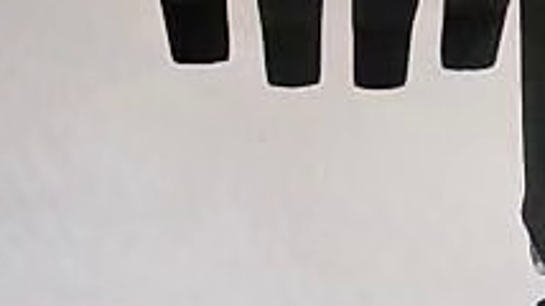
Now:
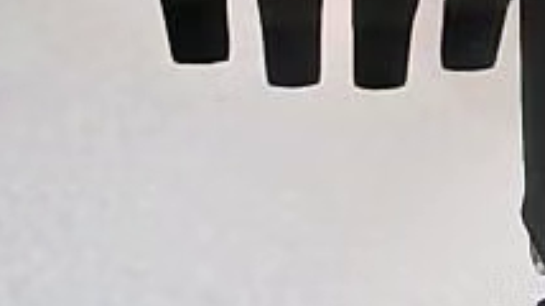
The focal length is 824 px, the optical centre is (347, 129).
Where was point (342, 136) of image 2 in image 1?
[272, 203]
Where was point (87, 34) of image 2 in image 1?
out of view
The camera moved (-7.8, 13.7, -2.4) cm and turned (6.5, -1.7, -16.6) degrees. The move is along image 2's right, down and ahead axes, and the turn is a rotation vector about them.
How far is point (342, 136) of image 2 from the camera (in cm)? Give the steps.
In image 1: (272, 203)
Lens distortion: small
Corrected for the turn = (272, 203) rotated by (-6.5, 1.7, 16.6) degrees = (264, 275)
Shift in y = 275 - 136 = 139 px
Pixels from centre = 275 - 129 = 146 px
Depth = (focal length * move down - pixels from centre * move ahead) / shift = (824 * 13.7 - 146 * (-2.4)) / 139 = (11288.8 - (-350.4)) / 139 = 11639.2 / 139 = 83.7 cm
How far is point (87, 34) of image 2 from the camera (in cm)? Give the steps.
In image 1: out of view, so can't triangulate
Depth by eye: about 76.9 cm
